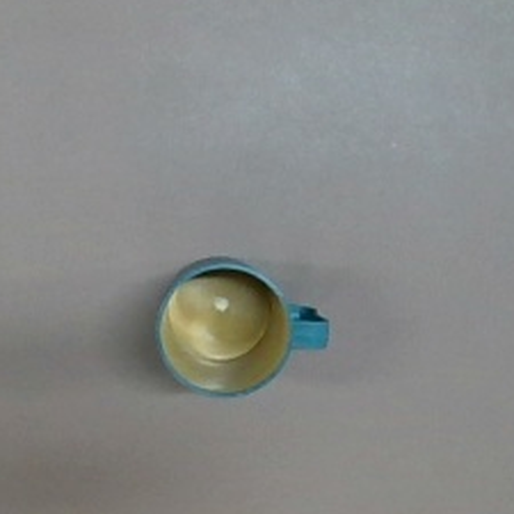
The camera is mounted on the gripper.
the cup @ (x=231, y=330) width (m) ... 0.10
the cup @ (x=231, y=330) distance from lens (m) ... 0.63
